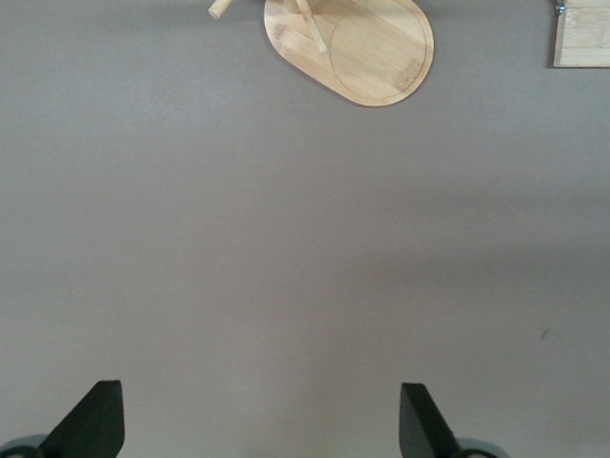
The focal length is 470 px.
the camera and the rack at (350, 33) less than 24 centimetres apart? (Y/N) N
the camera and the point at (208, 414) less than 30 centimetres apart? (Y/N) N
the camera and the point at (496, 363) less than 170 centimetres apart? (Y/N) Y
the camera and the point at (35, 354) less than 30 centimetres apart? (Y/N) N
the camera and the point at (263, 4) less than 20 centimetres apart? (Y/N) N
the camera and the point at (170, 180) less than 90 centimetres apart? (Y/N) Y
